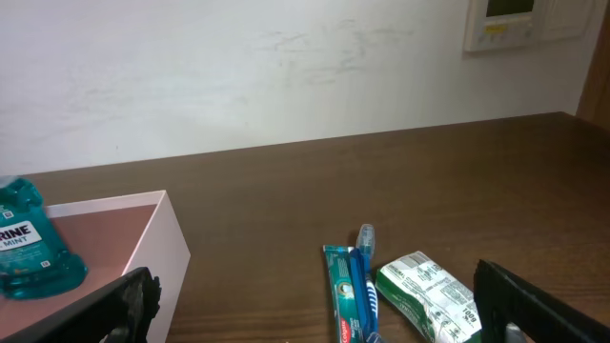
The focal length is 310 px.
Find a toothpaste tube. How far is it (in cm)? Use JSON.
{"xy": [337, 252], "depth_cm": 32.8}
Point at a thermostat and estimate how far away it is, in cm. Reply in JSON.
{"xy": [505, 20], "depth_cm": 53.2}
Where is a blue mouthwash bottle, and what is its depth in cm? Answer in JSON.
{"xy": [43, 271], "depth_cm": 31.0}
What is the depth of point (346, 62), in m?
0.56
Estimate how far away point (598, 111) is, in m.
0.60
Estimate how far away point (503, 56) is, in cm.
57.1
